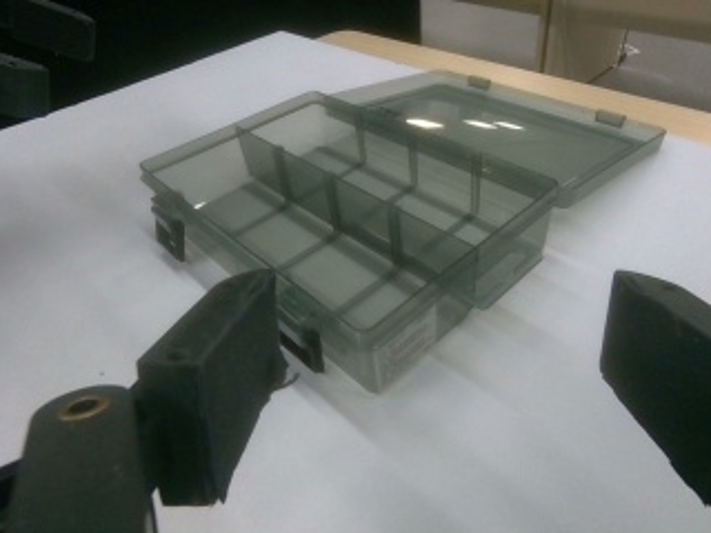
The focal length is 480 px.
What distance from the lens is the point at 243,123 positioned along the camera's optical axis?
1.051 ft

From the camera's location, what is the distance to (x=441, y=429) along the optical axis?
187 millimetres

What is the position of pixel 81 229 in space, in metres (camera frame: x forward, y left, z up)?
(0.321, 0.173, 0.023)

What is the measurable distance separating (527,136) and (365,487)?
0.264 metres

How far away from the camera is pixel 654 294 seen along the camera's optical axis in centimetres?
8.3

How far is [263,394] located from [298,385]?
0.407ft

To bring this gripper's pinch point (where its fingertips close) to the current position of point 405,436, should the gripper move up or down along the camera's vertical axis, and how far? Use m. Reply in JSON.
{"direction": "down", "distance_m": 0.060}

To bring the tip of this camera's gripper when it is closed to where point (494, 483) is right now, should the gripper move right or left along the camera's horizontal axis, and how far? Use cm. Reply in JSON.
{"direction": "right", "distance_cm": 3.1}

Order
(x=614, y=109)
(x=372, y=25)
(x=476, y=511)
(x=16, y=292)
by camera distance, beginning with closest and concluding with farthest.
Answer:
(x=476, y=511) → (x=16, y=292) → (x=614, y=109) → (x=372, y=25)

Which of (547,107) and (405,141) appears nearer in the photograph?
(405,141)

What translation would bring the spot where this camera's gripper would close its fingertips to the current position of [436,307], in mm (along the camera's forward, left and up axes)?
(80, -14, -10)

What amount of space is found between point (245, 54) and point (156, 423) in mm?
546

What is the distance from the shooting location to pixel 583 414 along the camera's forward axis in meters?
0.183

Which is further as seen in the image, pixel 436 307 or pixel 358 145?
pixel 358 145

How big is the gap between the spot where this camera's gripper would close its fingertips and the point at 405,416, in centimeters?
9.9

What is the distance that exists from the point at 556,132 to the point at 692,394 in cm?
30.2

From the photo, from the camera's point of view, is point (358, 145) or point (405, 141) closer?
point (405, 141)

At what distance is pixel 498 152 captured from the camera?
0.324m

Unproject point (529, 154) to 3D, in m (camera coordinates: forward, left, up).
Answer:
(0.319, -0.119, 0.076)

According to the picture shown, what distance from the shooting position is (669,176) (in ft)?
0.942

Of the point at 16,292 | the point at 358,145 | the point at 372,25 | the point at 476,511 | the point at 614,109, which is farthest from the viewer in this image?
the point at 372,25

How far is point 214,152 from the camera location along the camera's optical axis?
0.313 m

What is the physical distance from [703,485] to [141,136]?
1.435 ft

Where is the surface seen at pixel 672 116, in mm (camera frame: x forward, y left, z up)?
(382, -266, 126)

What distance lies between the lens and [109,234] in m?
0.315

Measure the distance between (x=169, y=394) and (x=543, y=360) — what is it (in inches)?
6.90

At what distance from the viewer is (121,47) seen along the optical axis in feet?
2.544
